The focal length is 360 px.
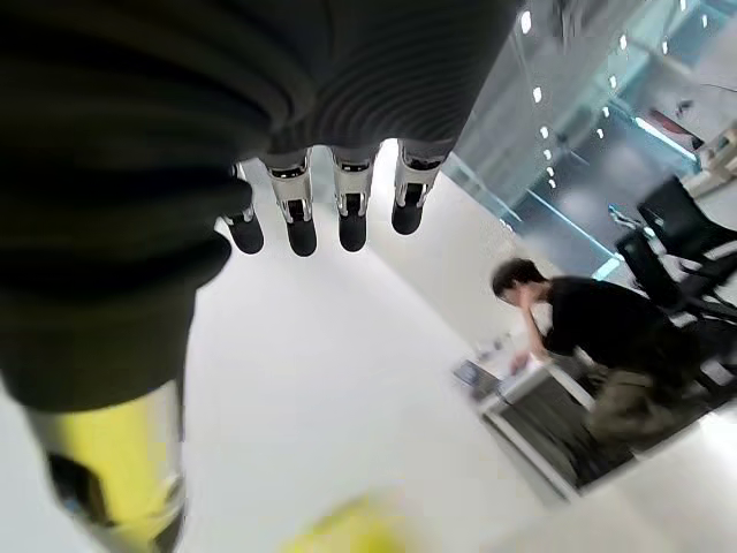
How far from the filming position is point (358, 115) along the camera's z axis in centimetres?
7.4

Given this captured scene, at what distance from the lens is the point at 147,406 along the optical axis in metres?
0.064

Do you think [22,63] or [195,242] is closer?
[22,63]

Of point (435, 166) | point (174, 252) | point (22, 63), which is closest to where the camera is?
point (22, 63)

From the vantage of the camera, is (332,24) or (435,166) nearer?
(332,24)

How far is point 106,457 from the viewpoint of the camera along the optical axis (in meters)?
0.064

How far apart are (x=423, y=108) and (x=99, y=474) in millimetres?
93

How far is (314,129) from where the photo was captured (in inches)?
3.07

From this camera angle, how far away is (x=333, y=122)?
76 millimetres

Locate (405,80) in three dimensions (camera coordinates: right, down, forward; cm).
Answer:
(1.0, -4.0, 6.8)

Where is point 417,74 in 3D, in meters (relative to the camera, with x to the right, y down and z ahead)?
(0.012, -0.041, 0.067)

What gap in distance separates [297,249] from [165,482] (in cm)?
14.4

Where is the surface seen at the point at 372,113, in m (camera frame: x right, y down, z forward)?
(0.004, -0.037, 0.074)

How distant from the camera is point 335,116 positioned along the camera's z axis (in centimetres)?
7.4

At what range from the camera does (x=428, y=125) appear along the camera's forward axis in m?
0.080

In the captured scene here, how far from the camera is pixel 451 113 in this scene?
7.8 centimetres

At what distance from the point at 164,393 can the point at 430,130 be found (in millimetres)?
77

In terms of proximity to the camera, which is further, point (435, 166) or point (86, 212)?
point (435, 166)

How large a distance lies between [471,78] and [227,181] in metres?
0.051

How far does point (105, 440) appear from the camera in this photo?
62 mm

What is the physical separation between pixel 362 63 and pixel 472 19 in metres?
0.019

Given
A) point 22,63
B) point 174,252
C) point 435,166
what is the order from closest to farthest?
point 22,63 < point 174,252 < point 435,166
